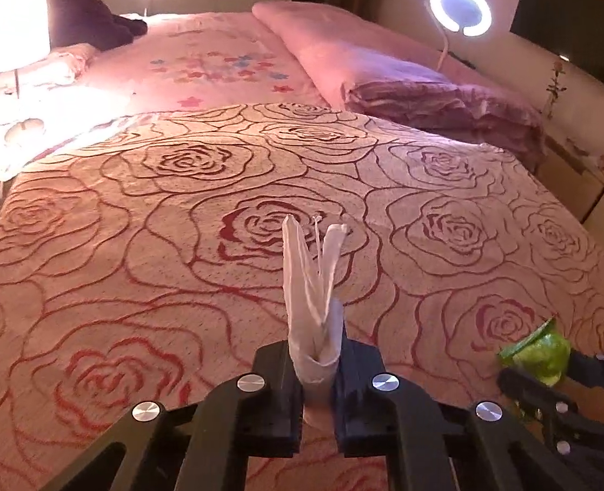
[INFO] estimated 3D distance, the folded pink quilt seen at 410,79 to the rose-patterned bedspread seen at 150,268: 749 millimeters
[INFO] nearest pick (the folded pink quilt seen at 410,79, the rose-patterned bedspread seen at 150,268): the rose-patterned bedspread
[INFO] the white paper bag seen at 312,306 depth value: 93 millimeters
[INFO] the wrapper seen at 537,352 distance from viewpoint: 153 millimeters
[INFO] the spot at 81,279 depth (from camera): 162 millimeters
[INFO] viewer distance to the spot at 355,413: 72 millimeters
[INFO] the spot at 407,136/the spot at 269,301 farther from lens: the spot at 407,136
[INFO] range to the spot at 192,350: 151 millimeters
